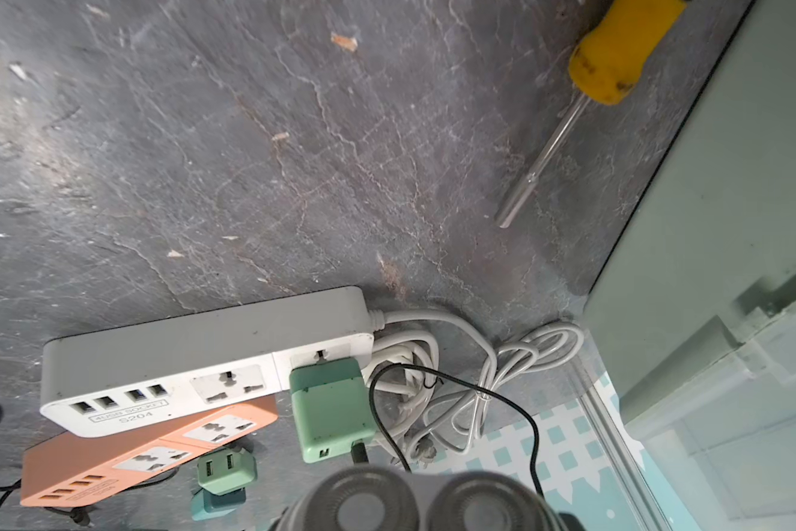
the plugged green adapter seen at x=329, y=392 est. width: 4.0 cm
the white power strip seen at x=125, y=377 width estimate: 5.3 cm
